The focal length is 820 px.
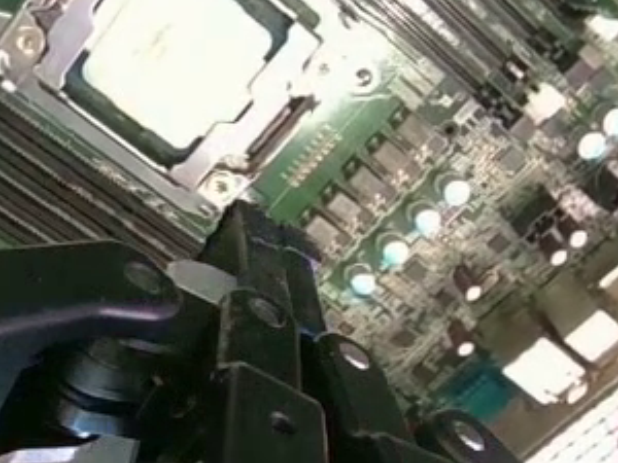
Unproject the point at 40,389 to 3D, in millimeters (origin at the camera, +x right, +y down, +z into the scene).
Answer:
(-35, 21, 103)

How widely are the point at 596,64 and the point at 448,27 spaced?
45mm

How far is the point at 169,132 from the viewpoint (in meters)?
0.237

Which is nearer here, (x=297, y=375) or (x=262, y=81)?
(x=297, y=375)

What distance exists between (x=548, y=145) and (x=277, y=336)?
6.69 inches

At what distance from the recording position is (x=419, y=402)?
0.982ft

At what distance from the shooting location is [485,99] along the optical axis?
0.814ft

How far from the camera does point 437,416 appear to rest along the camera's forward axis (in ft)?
0.396

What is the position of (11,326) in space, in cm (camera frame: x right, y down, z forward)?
(-3.3, 1.0, 8.6)

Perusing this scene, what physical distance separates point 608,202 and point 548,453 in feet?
0.262

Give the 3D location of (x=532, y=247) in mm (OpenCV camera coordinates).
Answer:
(72, 6, 276)

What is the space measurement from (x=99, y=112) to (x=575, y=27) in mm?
135

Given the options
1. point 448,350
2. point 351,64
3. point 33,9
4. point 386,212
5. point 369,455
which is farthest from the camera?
point 448,350

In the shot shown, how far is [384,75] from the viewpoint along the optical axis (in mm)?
245

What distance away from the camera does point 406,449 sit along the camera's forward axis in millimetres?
100

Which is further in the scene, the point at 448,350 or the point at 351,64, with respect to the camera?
the point at 448,350

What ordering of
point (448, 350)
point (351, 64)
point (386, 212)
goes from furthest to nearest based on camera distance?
point (448, 350) > point (386, 212) > point (351, 64)

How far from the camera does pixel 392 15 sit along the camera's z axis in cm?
23.7

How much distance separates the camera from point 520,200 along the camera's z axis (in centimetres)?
26.8

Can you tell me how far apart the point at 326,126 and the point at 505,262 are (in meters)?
0.077

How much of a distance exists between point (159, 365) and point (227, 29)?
5.46 inches

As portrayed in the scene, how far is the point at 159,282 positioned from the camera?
111mm

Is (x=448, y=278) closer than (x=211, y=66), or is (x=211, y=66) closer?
(x=211, y=66)
